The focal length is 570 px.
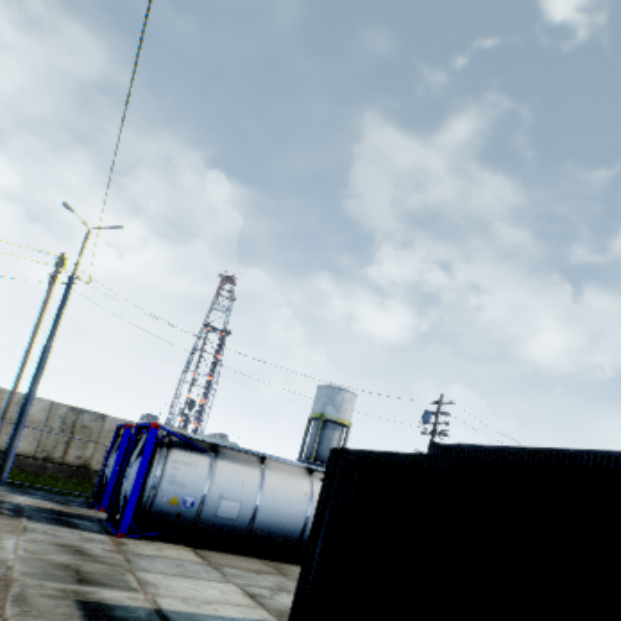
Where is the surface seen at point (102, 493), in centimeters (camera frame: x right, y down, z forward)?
(-732, 673, 2083)

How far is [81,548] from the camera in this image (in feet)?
39.5

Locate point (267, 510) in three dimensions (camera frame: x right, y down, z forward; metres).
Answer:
(-1.21, 5.88, 16.05)

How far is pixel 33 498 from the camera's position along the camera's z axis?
18.9 m

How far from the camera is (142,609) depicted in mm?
8254

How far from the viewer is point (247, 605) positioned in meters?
9.82

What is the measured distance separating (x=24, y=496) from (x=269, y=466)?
26.9ft

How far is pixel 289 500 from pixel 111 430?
1723 cm

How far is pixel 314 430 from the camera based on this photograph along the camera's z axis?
2184 inches

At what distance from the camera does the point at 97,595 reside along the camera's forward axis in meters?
8.59

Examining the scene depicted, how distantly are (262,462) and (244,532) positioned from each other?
205 cm

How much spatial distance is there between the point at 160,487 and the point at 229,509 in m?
1.97

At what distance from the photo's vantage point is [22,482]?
2197cm

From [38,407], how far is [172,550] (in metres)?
18.2

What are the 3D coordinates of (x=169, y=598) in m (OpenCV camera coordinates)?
(-2.33, 4.84, 9.22)

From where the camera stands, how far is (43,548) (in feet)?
37.0

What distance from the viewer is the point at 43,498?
19.5m
